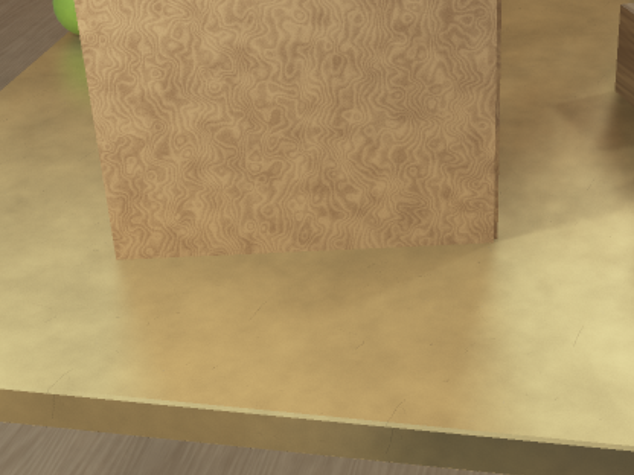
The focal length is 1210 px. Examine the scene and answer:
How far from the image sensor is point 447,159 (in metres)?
0.833

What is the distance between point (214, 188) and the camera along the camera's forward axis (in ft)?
2.779

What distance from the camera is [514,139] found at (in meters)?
1.012

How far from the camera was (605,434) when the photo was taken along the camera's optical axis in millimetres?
676

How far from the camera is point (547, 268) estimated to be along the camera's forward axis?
32.74 inches

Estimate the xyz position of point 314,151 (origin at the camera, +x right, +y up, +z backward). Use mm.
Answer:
(-2, 59, -832)

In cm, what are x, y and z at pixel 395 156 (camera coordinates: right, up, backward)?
(5.4, 5.6, -83.3)

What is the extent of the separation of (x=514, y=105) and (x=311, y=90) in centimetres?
31.8

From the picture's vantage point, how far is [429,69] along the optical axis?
0.800 m

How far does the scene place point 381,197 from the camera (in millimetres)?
849

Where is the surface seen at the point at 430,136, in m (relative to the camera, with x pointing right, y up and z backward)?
(0.078, 0.069, -0.825)

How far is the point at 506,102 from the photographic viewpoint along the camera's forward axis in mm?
1078

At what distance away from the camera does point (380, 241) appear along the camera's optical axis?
0.867 metres
